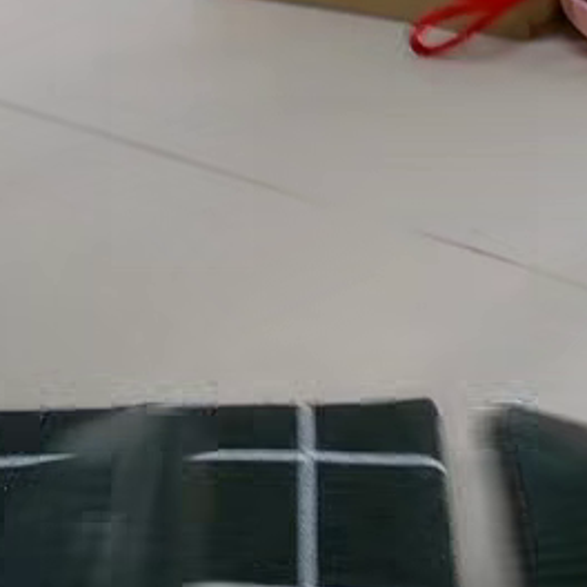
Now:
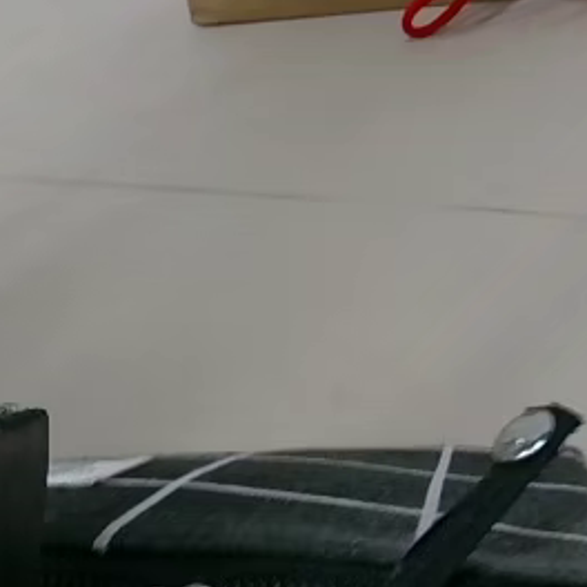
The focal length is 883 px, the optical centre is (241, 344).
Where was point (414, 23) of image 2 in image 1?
[421, 40]
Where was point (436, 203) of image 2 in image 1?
[409, 227]
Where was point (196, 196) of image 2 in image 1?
[159, 159]
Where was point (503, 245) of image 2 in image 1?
[470, 288]
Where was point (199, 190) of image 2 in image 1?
[163, 152]
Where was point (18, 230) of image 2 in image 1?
out of view
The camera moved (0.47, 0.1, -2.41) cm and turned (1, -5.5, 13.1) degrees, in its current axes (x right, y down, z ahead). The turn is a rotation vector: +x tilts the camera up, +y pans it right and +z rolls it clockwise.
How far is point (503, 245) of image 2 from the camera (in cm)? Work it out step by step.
Same point in image 1: (470, 288)
Lens distortion: small
With the camera's turn undone = (470, 288) rotated by (-1, 5.5, -13.1) degrees = (544, 240)
Parallax in x = 544 - 503 = 41 px
Pixels from centre = 544 - 241 = 303 px
Depth = (focal length * move right - pixels from centre * move ahead) / parallax = (883 * 0.47 - 303 * (-2.41)) / 41 = (415.01 - (-730.23)) / 41 = 1145.24 / 41 = 27.9 cm
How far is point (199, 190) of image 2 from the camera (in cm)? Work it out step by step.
Same point in image 1: (163, 152)
Lens distortion: small
With the camera's turn undone = (163, 152) rotated by (-1, 5.5, -13.1) degrees = (208, 182)
Parallax in x = 208 - 199 = 9 px, too small to triangulate
Depth: about 37.8 cm
